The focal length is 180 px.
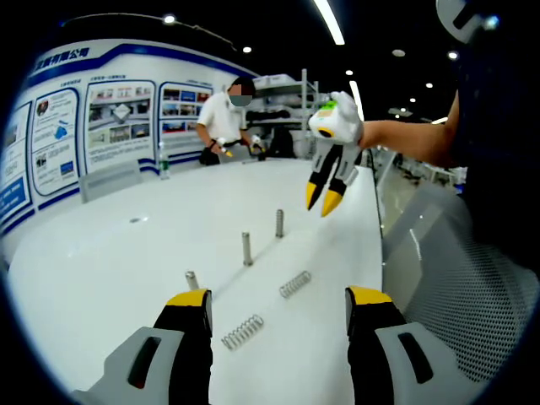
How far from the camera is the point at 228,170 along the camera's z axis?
3.574 ft

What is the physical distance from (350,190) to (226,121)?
115.5cm

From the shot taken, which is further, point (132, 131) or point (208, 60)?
point (208, 60)

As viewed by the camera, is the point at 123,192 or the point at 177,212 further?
the point at 123,192

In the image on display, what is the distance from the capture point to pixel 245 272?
0.262 meters

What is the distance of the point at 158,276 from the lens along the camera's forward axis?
227 mm

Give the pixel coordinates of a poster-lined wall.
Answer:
(85, 118)

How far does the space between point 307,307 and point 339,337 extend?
6.0 cm

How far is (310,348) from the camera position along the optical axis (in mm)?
143

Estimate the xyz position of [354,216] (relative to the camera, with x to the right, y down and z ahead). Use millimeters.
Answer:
(221, 26, 461)

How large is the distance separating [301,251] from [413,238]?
0.715 feet

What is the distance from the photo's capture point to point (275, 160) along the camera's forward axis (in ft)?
5.270

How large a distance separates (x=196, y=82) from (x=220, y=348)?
2.884 meters

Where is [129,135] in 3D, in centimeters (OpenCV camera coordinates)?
(-164.7, -81.0, 140.1)

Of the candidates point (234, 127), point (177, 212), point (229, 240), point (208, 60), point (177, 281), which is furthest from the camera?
point (208, 60)

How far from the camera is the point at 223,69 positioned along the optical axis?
7.470 ft

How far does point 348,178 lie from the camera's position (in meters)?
0.264

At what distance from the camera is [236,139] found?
1.454 meters
